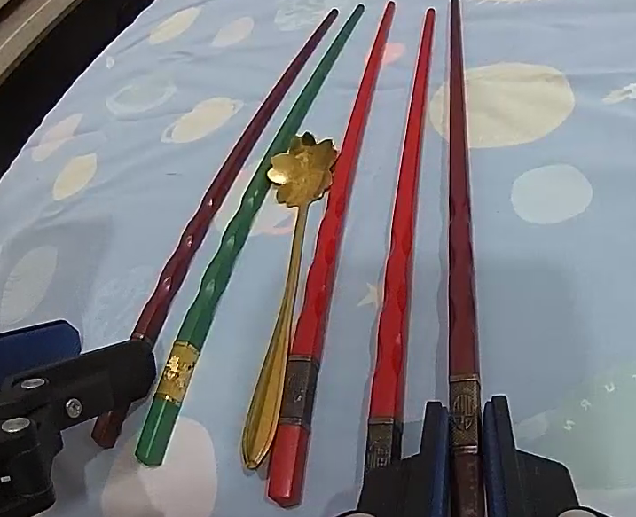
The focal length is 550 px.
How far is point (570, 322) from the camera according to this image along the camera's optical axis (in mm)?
127

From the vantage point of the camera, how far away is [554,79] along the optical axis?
18.3 cm

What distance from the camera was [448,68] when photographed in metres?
0.212

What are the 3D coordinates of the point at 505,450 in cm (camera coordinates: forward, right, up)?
(9.3, 3.3, -3.6)

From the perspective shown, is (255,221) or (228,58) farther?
(228,58)

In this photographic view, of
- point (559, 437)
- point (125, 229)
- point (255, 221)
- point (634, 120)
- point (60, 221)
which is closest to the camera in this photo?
point (559, 437)

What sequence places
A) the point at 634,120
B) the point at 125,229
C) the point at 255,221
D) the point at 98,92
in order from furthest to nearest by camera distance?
1. the point at 98,92
2. the point at 125,229
3. the point at 255,221
4. the point at 634,120

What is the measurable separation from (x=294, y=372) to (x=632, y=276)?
0.311 feet

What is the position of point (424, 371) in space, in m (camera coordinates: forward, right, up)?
(0.137, 0.027, -0.029)

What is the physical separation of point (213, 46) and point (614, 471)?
0.314 m

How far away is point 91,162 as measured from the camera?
29.8 cm

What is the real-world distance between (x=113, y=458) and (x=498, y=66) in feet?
0.660

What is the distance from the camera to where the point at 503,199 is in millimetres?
160

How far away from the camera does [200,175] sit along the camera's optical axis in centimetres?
23.6

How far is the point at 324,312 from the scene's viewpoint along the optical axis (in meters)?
0.159

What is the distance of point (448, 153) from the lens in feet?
0.588

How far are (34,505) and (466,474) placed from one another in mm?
103

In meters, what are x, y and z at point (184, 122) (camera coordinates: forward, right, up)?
(0.275, -0.072, 0.069)

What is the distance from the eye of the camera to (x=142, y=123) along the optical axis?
11.68 inches

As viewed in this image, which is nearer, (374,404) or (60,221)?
(374,404)

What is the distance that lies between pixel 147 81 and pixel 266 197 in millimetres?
183

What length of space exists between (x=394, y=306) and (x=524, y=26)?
146mm

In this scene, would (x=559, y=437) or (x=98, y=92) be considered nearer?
(x=559, y=437)
